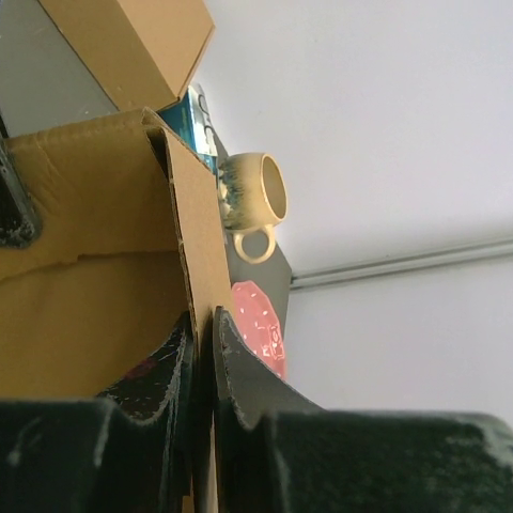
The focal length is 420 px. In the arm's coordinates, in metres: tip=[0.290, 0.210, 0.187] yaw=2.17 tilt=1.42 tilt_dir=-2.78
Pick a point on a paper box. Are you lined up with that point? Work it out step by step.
Paper box: pixel (55, 317)
Spot straight below the gripper: (30, 346)
Error right in the picture ≈ 0.001 m
Error up in the picture ≈ 0.012 m
Picture right, in the arm's axes = (cos(yaw), sin(yaw)) = (cos(2.17), sin(2.17)) = (-0.564, 0.826)
Picture up, in the arm's axes = (-sin(yaw), cos(yaw)) = (-0.826, -0.564)
Move = error right × picture right + error up × picture up = 0.001 × (-0.564, 0.826) + 0.012 × (-0.826, -0.564) = (-0.010, -0.006) m
Goal = tip + move = (0.290, 0.210) + (-0.010, -0.006) = (0.280, 0.204) m
Distance to move = √((-0.010)² + (-0.006)²) = 0.012 m
Lined up (within 0.02 m)? 0.012 < 0.02, so yes
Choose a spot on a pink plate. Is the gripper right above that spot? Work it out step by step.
Pink plate: pixel (255, 317)
Spot straight below the gripper: (30, 346)
Error right in the picture ≈ 0.391 m
Error up in the picture ≈ 0.124 m
Picture right, in the arm's axes = (cos(yaw), sin(yaw)) = (cos(2.17), sin(2.17)) = (-0.564, 0.826)
Picture up, in the arm's axes = (-sin(yaw), cos(yaw)) = (-0.826, -0.564)
Move = error right × picture right + error up × picture up = 0.391 × (-0.564, 0.826) + 0.124 × (-0.826, -0.564) = (-0.323, 0.253) m
Goal = tip + move = (0.290, 0.210) + (-0.323, 0.253) = (-0.033, 0.463) m
Distance to move = √((-0.323)² + 0.253²) = 0.410 m
Lined up (within 0.02 m)? 0.410 ≥ 0.02, so no
